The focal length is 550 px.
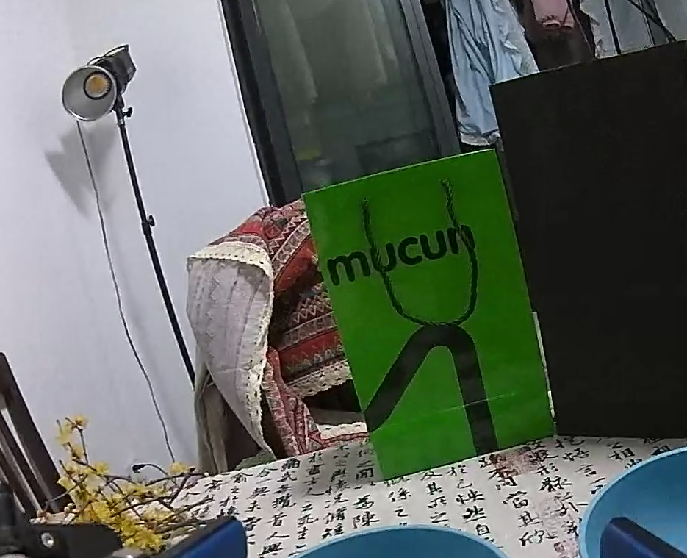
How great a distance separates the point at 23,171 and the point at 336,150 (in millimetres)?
1110

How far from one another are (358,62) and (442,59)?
30.28 inches

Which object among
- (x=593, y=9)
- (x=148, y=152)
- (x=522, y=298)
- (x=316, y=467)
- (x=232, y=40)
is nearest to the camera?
(x=522, y=298)

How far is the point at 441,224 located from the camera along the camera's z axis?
0.469 metres

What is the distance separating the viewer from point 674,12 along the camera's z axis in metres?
1.843

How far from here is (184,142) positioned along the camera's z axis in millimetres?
1833

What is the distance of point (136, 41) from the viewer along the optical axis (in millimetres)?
1845

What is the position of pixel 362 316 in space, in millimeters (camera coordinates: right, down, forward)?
(17, 33, 483)

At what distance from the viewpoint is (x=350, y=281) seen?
48.0 centimetres

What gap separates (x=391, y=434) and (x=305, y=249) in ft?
2.027

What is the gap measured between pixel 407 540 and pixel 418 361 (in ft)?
0.732

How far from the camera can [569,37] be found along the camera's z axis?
247.3 cm

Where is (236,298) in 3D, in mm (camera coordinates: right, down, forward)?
(-203, 32, 1031)

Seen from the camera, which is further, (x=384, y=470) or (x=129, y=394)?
(x=129, y=394)

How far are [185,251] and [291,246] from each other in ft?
2.860

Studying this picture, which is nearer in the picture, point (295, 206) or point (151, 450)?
point (295, 206)

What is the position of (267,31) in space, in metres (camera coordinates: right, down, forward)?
(-0.321, -0.974, 1.973)

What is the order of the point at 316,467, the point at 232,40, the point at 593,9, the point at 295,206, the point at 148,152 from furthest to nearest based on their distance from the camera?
the point at 593,9 > the point at 232,40 > the point at 148,152 > the point at 295,206 > the point at 316,467

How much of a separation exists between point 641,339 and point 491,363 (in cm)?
13.9

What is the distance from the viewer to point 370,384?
490mm

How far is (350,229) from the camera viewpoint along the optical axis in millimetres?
476

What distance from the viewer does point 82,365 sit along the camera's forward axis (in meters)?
1.566

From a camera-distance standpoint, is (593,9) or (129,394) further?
(593,9)
